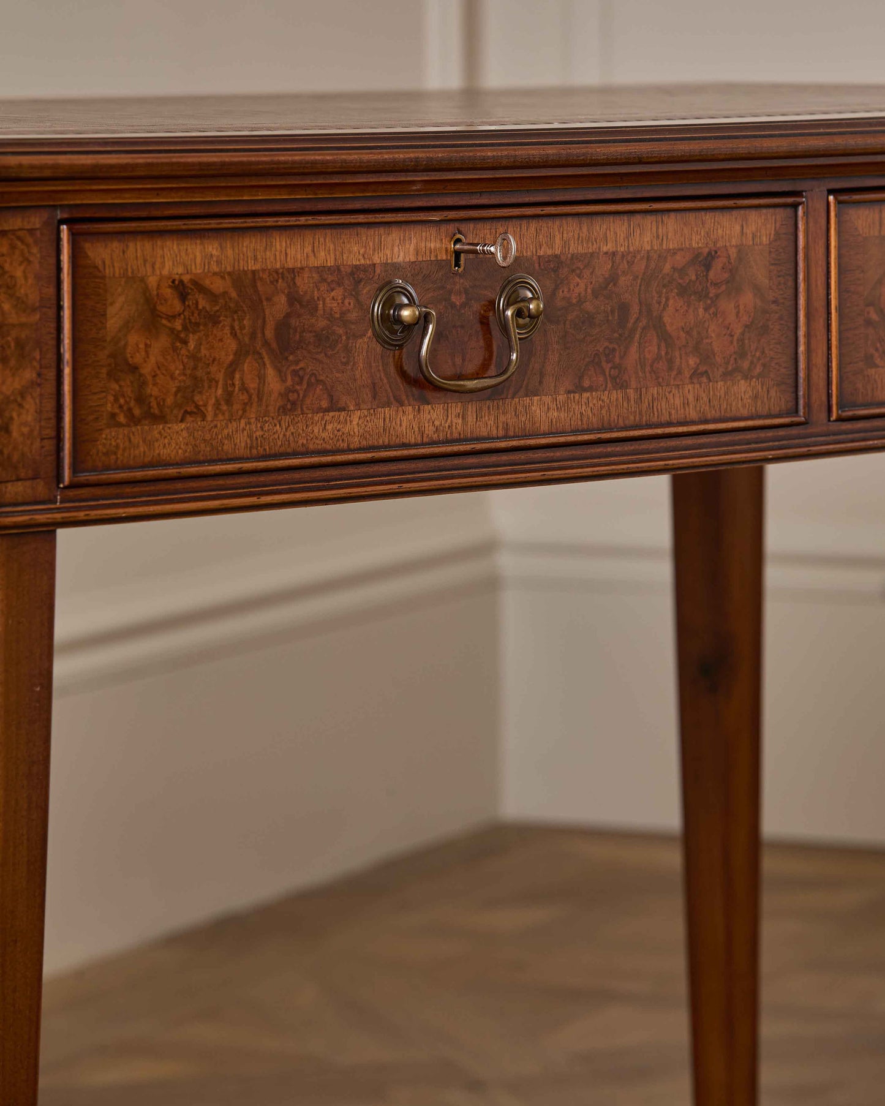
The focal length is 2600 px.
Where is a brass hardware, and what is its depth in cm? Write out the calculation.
Position in the image: (408, 315)
Opposite edges: (373, 326), (539, 322)
Span in the image = sqrt((539 - 373)**2 + (326 - 322)**2) = 166 px
True span ~ 9.8 cm
Distance from the camera = focal length * true span / span in the image = 2600 * 9.8 / 166 = 153.5 cm
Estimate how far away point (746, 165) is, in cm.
159.0
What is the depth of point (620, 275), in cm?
158.2
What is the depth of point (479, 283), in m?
1.547
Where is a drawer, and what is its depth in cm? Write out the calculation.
Position in the image: (351, 395)
Opposite edges: (68, 356), (799, 312)
Span in the image = sqrt((799 - 68)**2 + (356 - 312)**2) = 732 px
True span ~ 43.0 cm
Distance from the camera = focal length * true span / span in the image = 2600 * 43.0 / 732 = 152.7 cm
